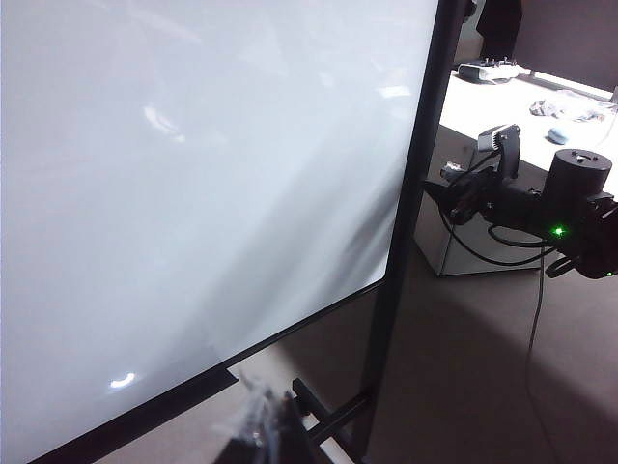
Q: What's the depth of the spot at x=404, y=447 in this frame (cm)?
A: 119.9 centimetres
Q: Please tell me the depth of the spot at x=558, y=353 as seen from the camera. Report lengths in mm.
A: 1502 millimetres
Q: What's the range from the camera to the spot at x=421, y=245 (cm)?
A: 190.3 centimetres
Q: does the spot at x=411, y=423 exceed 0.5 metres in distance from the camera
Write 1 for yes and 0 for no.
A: 1
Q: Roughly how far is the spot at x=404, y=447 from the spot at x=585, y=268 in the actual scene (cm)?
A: 89.0 centimetres
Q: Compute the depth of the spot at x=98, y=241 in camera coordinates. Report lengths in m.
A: 0.394 metres
